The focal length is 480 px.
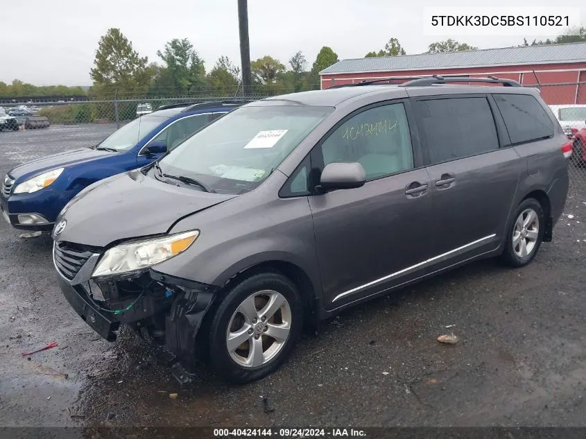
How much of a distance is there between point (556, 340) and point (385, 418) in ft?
5.38

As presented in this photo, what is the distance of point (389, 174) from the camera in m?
3.64

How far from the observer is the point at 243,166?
3.40 meters

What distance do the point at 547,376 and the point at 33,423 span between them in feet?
10.3

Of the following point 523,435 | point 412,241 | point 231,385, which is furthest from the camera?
point 412,241

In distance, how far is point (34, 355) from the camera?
3484 millimetres

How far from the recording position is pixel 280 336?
3.14 metres

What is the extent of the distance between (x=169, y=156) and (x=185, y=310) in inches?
69.8

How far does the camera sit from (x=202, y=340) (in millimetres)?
2861

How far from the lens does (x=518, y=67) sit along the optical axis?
1284 inches

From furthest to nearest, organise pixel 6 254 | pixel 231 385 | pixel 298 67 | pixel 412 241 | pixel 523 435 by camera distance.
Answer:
pixel 298 67
pixel 6 254
pixel 412 241
pixel 231 385
pixel 523 435

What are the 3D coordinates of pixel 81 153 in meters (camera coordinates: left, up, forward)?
(2.77, 0.86, 6.32)

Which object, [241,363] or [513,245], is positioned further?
[513,245]

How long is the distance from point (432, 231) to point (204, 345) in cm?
202

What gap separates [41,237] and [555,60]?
33519 mm

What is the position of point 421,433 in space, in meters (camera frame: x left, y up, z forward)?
(-0.70, -1.16, 2.60)

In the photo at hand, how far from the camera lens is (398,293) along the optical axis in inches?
172

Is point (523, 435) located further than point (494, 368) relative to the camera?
No

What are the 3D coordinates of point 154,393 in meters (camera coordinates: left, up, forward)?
(0.86, -1.08, 3.00)

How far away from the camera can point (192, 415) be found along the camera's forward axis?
2.78m

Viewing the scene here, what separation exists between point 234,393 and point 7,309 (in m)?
2.47

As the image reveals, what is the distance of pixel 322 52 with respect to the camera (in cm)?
5250

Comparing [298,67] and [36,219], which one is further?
[298,67]
